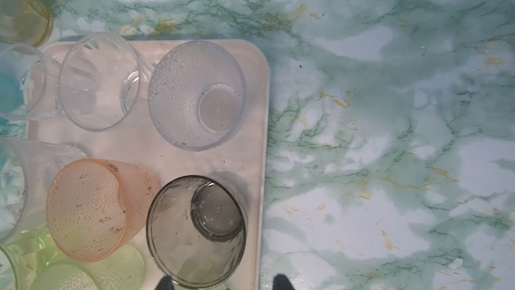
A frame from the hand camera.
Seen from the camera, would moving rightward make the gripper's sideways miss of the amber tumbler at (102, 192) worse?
yes
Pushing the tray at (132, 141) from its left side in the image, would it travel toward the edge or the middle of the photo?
the middle
